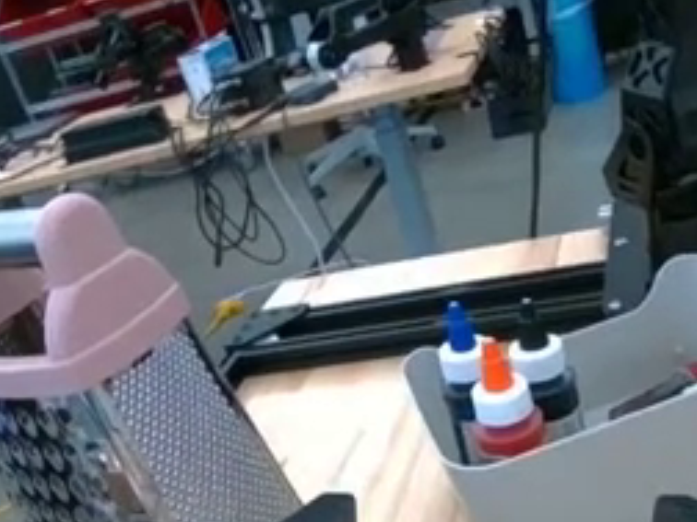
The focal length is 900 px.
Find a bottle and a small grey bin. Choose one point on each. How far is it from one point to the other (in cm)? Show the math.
Bottle: pixel (510, 418), depth ≈ 41.5 cm
Small grey bin: pixel (560, 504), depth ≈ 41.6 cm
Offset in the image plane ≈ 4.6 cm
Depth offset = 41.6 - 41.5 = 0.1 cm
Distance = √(offset in the image plane² + depth offset²) = √(4.6² + 0.1²) = 4.6 cm
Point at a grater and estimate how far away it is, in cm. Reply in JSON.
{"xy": [123, 437], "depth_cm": 37.6}
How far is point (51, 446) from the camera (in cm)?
38.8
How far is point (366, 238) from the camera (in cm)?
314.0
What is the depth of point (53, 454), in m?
0.391
